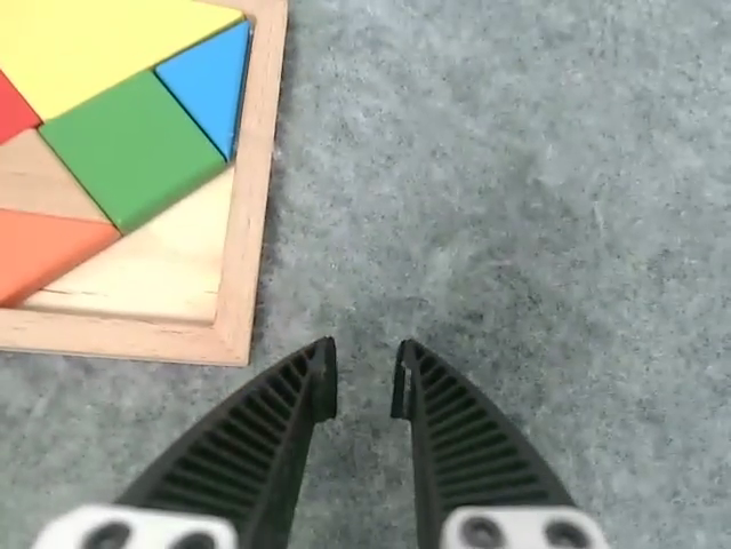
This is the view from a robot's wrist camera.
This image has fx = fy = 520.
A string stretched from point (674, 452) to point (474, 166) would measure twelve centimetres.
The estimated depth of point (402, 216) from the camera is seventeen centimetres.
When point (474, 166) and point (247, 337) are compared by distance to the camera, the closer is point (247, 337).
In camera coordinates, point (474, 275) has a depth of seventeen centimetres.
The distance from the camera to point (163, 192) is fifteen centimetres.
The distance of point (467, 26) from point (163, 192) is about thirteen centimetres.
